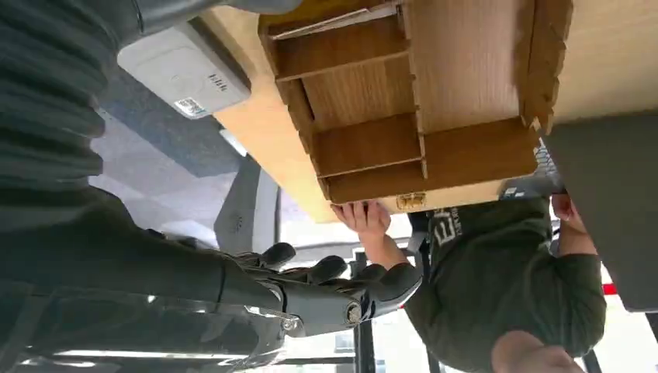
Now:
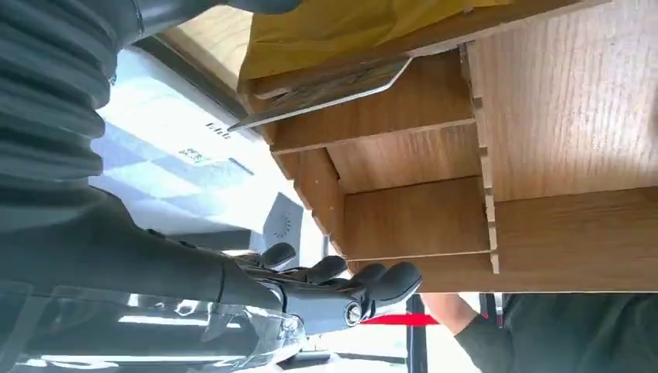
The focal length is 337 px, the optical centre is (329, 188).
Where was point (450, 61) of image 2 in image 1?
[392, 17]
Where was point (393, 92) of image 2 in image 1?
[357, 38]
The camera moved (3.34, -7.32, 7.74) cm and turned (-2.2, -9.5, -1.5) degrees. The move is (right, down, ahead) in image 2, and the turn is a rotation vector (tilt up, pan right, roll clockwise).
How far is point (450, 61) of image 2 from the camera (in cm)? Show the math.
Same point in image 1: (392, 17)
Lens distortion: small
With the camera's turn undone = (392, 17) rotated by (2.2, 9.5, 1.5) degrees = (459, -6)
Disparity in y = -6 - 61 = -67 px
Pixels from centre = -6 - 188 = -194 px
Depth = (focal length × move down - pixels from centre × move ahead) / disparity = (337 × (-7.32) - (-194) × 7.74) / (-67) = (-2466.84 - (-1501.56)) / (-67) = -965.28 / (-67) = 14.4 cm
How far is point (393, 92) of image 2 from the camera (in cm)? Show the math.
Same point in image 1: (357, 38)
Lens distortion: small
With the camera's turn undone = (357, 38) rotated by (2.2, 9.5, 1.5) degrees = (420, 19)
Disparity in y = 19 - 92 = -73 px
Pixels from centre = 19 - 188 = -169 px
Depth = (focal length × move down - pixels from centre × move ahead) / disparity = (337 × (-7.32) - (-169) × 7.74) / (-73) = (-2466.84 - (-1308.06)) / (-73) = -1158.78 / (-73) = 15.9 cm
